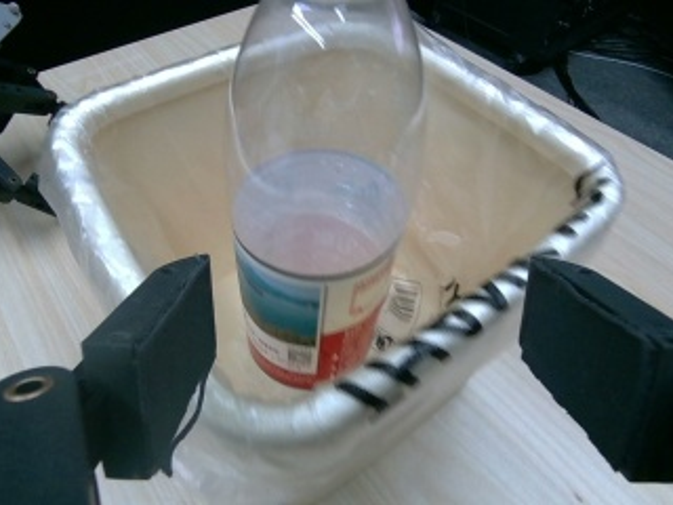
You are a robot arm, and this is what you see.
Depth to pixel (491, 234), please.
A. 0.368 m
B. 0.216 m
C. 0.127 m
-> B
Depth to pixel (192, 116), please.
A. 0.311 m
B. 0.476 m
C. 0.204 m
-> C
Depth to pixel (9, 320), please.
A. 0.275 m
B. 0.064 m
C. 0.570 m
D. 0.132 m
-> A
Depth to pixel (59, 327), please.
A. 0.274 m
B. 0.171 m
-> A
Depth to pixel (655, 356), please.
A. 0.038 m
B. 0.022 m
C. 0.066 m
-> C
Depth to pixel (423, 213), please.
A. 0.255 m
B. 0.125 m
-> A
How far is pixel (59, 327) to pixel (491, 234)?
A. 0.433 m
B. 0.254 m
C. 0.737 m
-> B
